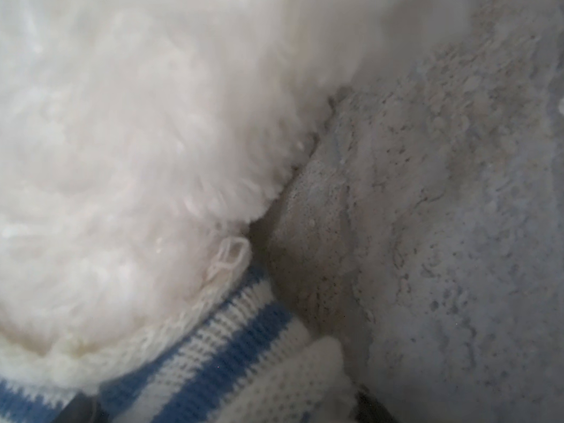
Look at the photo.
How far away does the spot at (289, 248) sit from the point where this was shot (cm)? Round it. 13
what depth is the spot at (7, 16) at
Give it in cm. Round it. 7
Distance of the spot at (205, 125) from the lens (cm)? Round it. 7
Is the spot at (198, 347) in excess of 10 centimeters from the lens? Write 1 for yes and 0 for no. 0
